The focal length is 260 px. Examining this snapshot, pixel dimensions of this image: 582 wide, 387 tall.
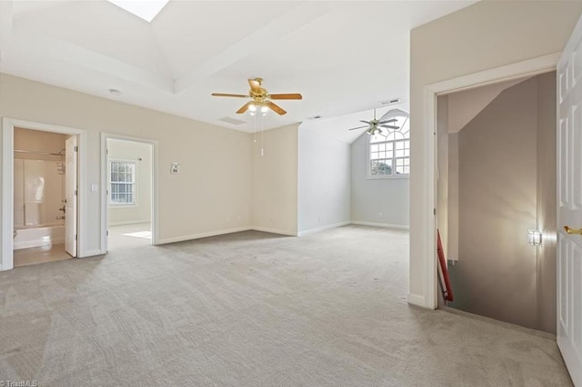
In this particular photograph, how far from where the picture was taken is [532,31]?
200 centimetres

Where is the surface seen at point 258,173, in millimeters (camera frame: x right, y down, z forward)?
(-896, -564, 7230)

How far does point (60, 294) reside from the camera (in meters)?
2.83

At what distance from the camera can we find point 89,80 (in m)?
3.79

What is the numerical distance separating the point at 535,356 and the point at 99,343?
311 centimetres

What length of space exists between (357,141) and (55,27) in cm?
768

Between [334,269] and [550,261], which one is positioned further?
[334,269]

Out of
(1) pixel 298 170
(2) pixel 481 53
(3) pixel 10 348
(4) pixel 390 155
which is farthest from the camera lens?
(4) pixel 390 155

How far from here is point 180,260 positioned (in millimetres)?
4221

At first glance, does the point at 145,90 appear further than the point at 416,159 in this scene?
Yes

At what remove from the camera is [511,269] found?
11.6 ft

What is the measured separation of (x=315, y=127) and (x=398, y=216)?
377 cm

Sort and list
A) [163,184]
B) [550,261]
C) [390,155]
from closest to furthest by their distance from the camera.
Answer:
[550,261] → [163,184] → [390,155]

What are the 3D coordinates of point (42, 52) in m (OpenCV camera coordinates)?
(-3.00, -1.70, 3.12)

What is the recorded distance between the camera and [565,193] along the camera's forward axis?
1.67m

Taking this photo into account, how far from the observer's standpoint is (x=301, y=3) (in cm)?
256

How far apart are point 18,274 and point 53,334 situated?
2300mm

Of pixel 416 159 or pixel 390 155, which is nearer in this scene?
pixel 416 159

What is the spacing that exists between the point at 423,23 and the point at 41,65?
463cm

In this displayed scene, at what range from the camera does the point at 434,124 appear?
248 centimetres

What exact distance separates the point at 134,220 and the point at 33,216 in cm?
321

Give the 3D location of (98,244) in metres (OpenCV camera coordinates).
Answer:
(-3.39, 0.90, 4.54)

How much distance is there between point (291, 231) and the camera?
21.4ft
